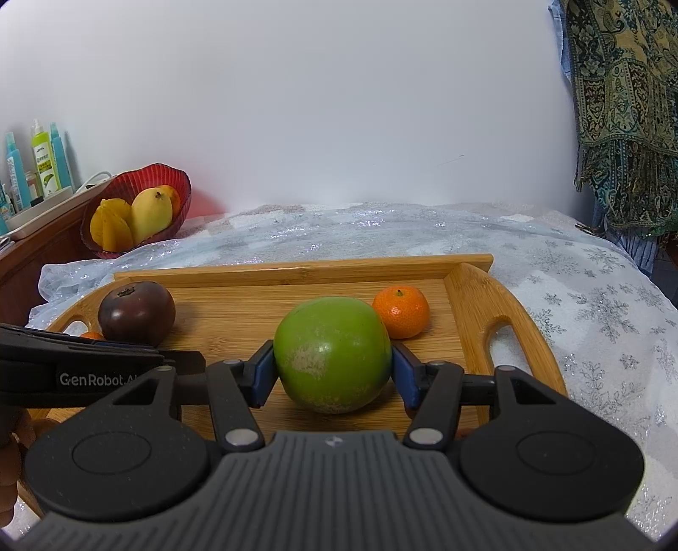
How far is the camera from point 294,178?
55.5 cm

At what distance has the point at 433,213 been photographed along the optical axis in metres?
0.417

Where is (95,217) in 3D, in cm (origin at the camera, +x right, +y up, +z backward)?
(-35.5, 8.0, -36.2)

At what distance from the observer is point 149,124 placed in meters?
0.519

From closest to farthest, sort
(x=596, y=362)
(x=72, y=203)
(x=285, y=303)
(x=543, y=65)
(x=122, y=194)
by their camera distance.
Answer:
(x=596, y=362)
(x=285, y=303)
(x=543, y=65)
(x=72, y=203)
(x=122, y=194)

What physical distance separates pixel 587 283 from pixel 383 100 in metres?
0.409

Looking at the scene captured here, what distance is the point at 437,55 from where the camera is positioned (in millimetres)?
409

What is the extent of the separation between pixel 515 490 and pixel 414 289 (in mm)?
161

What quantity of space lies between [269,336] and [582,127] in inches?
22.68

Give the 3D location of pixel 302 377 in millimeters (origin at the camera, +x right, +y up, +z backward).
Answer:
(-13, -40, -114)

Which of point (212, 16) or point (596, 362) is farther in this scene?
point (212, 16)

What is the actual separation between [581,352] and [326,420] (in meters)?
0.178

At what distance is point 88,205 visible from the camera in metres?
0.447

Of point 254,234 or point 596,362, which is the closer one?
point 596,362

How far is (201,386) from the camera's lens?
0.283ft

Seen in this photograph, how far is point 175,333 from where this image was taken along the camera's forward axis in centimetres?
22.5

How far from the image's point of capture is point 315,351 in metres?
0.113
